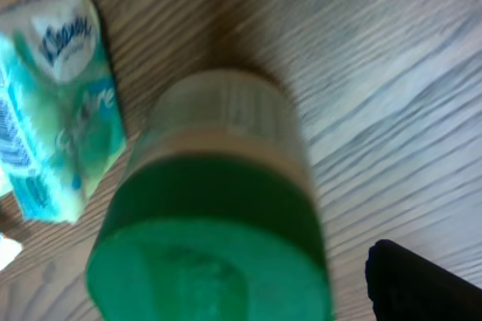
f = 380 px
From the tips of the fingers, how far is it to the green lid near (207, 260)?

Around 1.0 cm.

